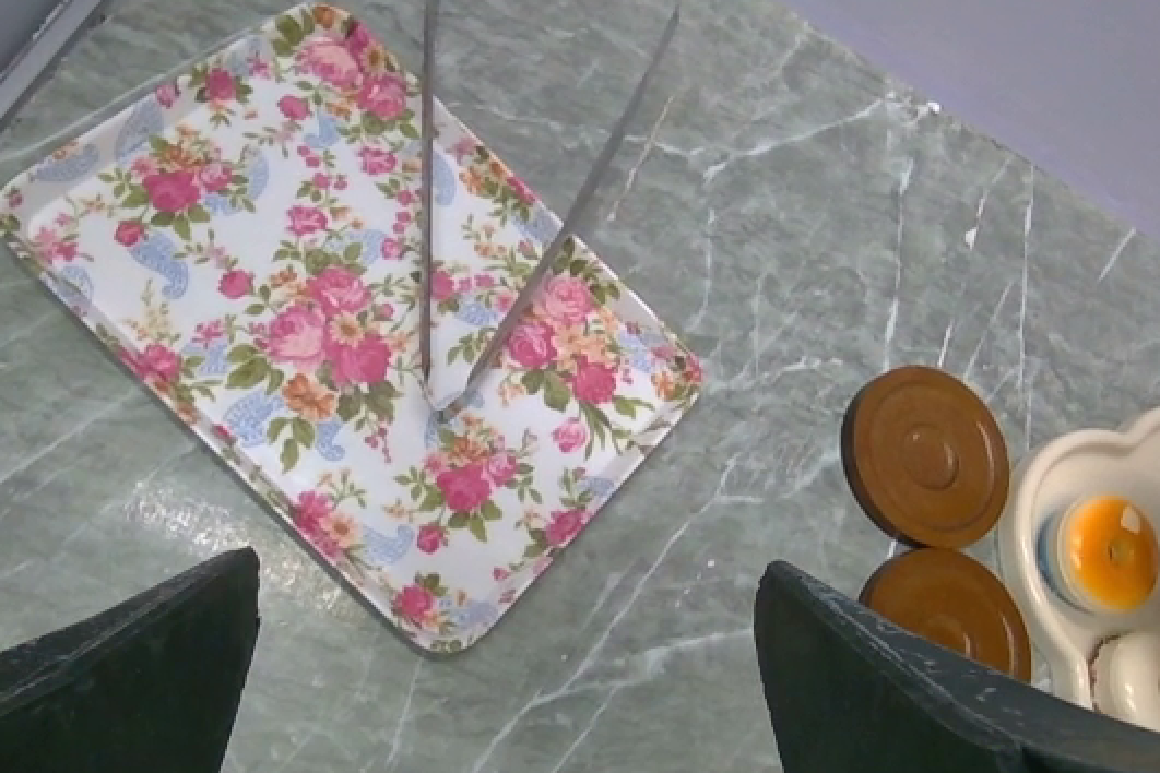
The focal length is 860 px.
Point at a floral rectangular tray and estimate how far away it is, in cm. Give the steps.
Location: (228, 230)
Edges: (147, 96), (579, 529)
Size in the image = √((579 − 147)² + (529 − 96)²) = 612 px
Physical size ≈ 30.1 cm
Depth = focal length × physical size / size in the image = 860 × 30.1 / 612 = 42.3 cm
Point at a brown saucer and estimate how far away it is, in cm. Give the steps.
Location: (922, 442)
Edges: (925, 367), (925, 544)
Size in the image = 544 − 367 = 177 px
Physical size ≈ 10.8 cm
Depth = focal length × physical size / size in the image = 860 × 10.8 / 177 = 52.5 cm
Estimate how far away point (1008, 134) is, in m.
0.592
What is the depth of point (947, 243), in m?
0.556
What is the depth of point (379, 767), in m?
0.378
